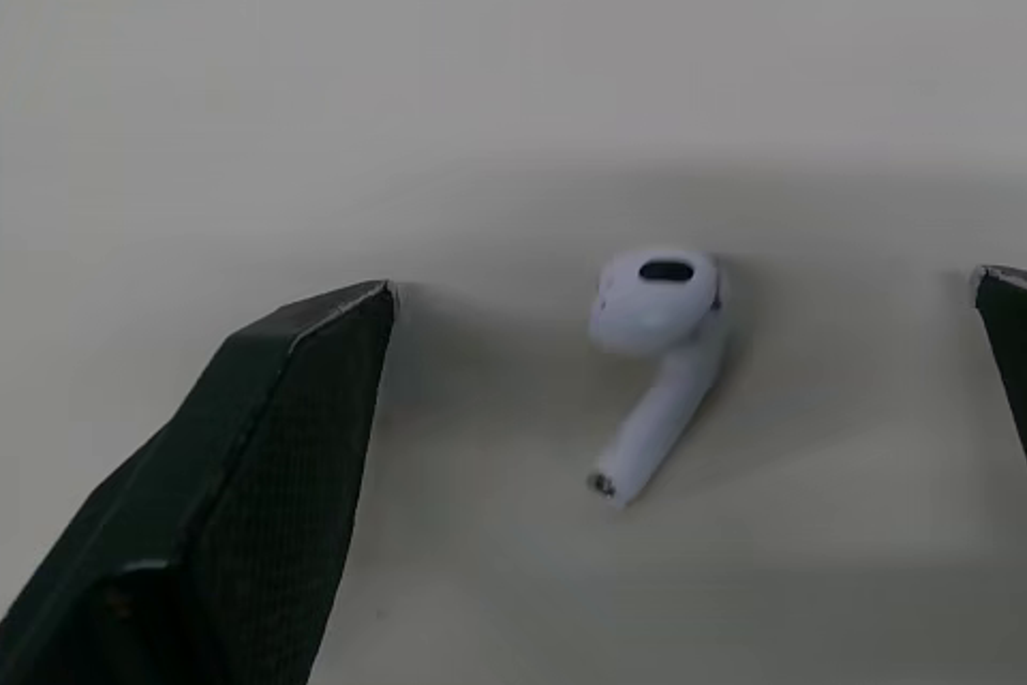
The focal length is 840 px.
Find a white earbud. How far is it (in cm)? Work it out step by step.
Position in the image: (662, 296)
Endpoints: (658, 249), (658, 465)
Size in the image = 465 − 249 = 216 px
Actual size ≈ 2.5 cm
Depth = focal length × actual size ÷ size in the image = 840 × 2.5 ÷ 216 = 9.7 cm
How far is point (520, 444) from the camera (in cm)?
9.9
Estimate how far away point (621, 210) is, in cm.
10.3
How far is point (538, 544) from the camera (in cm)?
9.7
